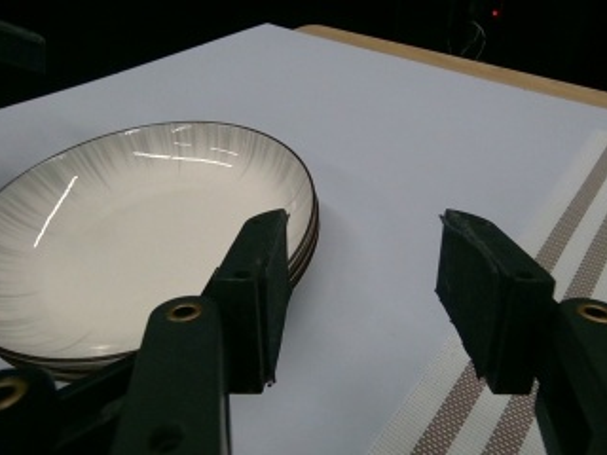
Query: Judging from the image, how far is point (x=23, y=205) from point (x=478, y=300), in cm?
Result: Estimated: 26.3 centimeters.
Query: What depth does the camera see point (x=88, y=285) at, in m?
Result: 0.238 meters from the camera.
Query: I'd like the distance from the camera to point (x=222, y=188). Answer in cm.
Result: Point (x=222, y=188) sits about 28.7 centimeters away.
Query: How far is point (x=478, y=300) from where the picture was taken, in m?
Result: Close to 0.079 meters.
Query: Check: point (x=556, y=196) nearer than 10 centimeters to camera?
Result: no
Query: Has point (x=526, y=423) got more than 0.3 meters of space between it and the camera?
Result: no
